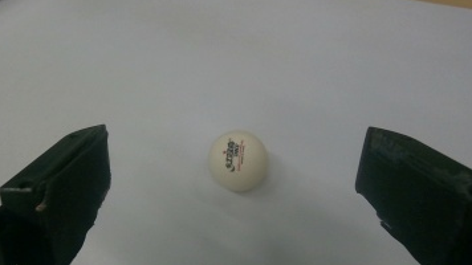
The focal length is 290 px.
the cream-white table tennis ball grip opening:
0.037 m.
